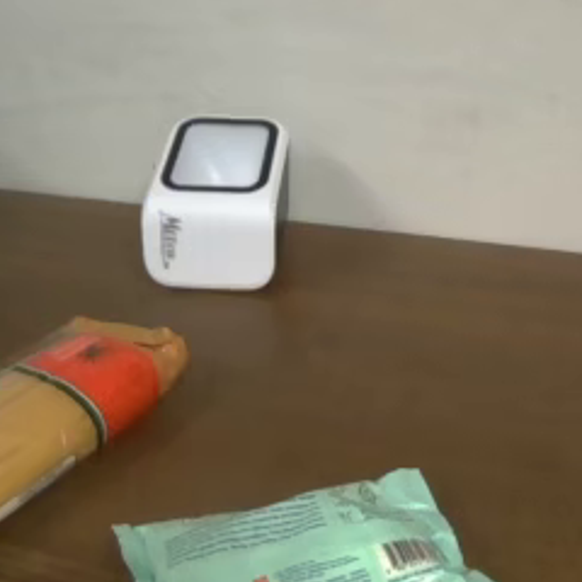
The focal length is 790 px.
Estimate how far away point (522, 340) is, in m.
0.501
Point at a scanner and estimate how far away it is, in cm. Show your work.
Location: (217, 202)
Edges: (147, 198), (277, 207)
Apparent size = √((277 − 147)² + (207 − 198)²) = 130 px
Actual size ≈ 8.9 cm
Distance = focal length × actual size ÷ apparent size = 790 × 8.9 ÷ 130 = 54.1 cm
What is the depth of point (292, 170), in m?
0.644
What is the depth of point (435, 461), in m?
0.393
